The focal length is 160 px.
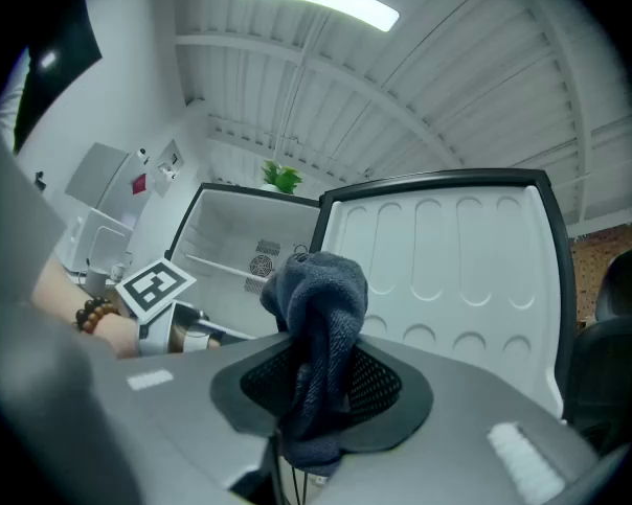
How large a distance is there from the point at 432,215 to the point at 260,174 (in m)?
3.412

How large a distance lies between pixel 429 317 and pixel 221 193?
1.784 feet

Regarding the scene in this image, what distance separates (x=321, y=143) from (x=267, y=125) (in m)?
0.819

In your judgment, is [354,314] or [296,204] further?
[296,204]

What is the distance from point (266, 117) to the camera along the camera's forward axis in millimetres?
1721

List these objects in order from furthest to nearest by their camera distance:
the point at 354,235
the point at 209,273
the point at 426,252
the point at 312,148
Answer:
1. the point at 312,148
2. the point at 209,273
3. the point at 354,235
4. the point at 426,252

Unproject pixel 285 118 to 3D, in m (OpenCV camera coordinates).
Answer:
(-0.411, -1.692, 1.647)

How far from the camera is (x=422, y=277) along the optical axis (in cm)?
17.9

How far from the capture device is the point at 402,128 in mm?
1380

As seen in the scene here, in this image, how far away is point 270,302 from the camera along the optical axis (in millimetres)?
109

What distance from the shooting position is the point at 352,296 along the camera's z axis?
0.083 metres

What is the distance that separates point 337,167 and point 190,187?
8.163 ft

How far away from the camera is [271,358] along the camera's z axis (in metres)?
0.068

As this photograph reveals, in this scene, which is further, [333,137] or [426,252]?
[333,137]

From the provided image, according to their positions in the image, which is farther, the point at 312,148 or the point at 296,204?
the point at 312,148

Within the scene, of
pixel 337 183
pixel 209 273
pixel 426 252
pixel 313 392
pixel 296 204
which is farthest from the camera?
pixel 337 183

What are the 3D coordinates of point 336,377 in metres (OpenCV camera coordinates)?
(0.011, 0.072, 0.076)

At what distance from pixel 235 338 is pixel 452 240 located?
0.272m

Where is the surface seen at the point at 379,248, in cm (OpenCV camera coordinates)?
(9.7, -0.7, 23.1)

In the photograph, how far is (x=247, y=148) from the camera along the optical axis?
2176 mm

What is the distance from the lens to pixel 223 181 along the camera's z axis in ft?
11.277

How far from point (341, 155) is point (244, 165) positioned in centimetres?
193.4

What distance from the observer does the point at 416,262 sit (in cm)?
19.0
